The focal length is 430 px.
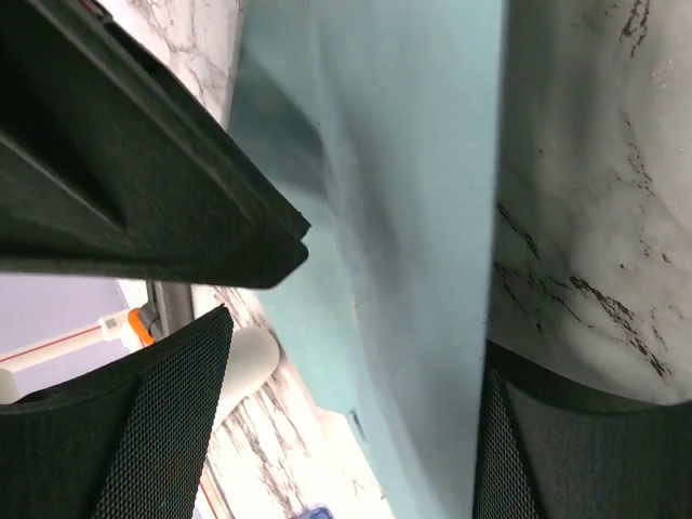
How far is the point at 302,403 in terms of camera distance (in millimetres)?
261

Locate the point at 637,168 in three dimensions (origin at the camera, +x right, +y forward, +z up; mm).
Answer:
(63, 92, 21)

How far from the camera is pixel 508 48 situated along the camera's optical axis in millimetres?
105

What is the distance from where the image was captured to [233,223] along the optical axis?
3.36 inches

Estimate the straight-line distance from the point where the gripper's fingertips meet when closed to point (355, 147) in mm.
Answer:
64

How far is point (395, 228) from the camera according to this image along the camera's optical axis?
0.503 ft

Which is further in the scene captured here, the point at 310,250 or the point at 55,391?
the point at 310,250

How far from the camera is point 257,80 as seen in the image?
7.67 inches

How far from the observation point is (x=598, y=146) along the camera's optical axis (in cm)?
9.7

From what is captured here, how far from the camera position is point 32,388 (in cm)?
57.2

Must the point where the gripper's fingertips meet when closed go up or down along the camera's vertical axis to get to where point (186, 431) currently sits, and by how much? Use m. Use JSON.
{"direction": "down", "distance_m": 0.024}

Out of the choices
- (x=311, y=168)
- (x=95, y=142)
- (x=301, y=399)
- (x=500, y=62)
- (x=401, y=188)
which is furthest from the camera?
(x=301, y=399)

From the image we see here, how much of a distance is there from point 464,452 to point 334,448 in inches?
5.91

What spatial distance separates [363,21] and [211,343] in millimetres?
113

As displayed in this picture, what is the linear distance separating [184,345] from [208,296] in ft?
0.79

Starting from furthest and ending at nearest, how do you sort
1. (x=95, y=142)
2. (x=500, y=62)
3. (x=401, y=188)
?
(x=401, y=188), (x=500, y=62), (x=95, y=142)

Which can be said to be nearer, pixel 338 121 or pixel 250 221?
pixel 250 221

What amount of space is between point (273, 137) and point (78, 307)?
599mm

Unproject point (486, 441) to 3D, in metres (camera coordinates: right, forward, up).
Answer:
(0.031, 0.095, -0.040)

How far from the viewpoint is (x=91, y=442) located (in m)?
0.07

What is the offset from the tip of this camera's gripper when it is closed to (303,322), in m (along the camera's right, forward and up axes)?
(-0.018, 0.077, -0.012)

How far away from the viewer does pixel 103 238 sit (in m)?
0.08

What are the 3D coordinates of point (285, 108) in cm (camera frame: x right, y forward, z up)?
(-2.8, 18.6, 6.9)

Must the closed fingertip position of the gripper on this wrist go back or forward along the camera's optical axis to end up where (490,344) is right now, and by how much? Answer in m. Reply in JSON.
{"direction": "back", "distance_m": 0.039}

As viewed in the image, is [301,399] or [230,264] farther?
[301,399]

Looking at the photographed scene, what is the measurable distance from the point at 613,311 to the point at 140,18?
1.061 ft

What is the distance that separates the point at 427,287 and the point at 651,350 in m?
0.07
